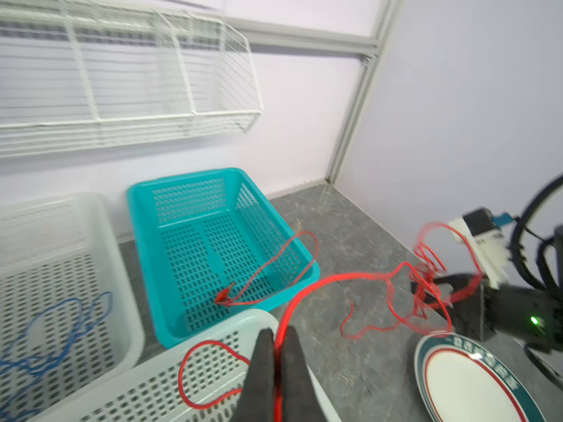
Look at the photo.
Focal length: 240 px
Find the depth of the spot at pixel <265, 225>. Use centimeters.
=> 52 centimeters.
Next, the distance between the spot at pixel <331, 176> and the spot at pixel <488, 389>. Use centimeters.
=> 63 centimeters.
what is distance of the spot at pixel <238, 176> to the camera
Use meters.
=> 0.59 meters.
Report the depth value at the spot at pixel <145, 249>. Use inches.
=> 15 inches.
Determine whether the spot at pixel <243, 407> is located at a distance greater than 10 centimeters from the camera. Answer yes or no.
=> No.
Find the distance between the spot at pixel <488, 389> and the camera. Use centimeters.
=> 42 centimeters.
